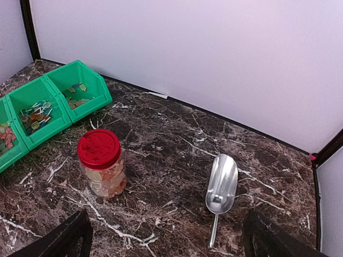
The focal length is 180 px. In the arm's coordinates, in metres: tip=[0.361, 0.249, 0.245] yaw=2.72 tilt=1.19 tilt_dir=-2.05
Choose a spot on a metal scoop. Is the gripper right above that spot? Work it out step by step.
Metal scoop: at (221, 184)
Going straight down, the gripper lands at: (147, 251)
Offset right in the picture ≈ 0.126 m
Offset up in the picture ≈ 0.112 m
Picture right, in the arm's axes = (cos(yaw), sin(yaw)) = (cos(2.72), sin(2.72)) = (-0.912, 0.409)
Picture up, in the arm's axes = (-sin(yaw), cos(yaw)) = (-0.409, -0.912)
Move = offset right · picture right + offset up · picture up = 0.126 · (-0.912, 0.409) + 0.112 · (-0.409, -0.912) = (-0.161, -0.051) m
Goal = tip + move = (0.361, 0.249) + (-0.161, -0.051) = (0.200, 0.198) m
Length of the move = √((-0.161)² + (-0.051)²) = 0.169 m
Lined up (within 0.02 m)? 0.169 ≥ 0.02, so no
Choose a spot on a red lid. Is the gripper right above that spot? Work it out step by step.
Red lid: at (98, 149)
Going straight down, the gripper lands at: (147, 251)
Offset right in the picture ≈ -0.079 m
Offset up in the picture ≈ 0.118 m
Picture right, in the arm's axes = (cos(yaw), sin(yaw)) = (cos(2.72), sin(2.72)) = (-0.912, 0.409)
Picture up, in the arm's axes = (-sin(yaw), cos(yaw)) = (-0.409, -0.912)
Move = offset right · picture right + offset up · picture up = -0.079 · (-0.912, 0.409) + 0.118 · (-0.409, -0.912) = (0.024, -0.140) m
Goal = tip + move = (0.361, 0.249) + (0.024, -0.140) = (0.385, 0.109) m
Length of the move = √(0.024² + (-0.140)²) = 0.142 m
Lined up (within 0.02 m)? 0.142 ≥ 0.02, so no
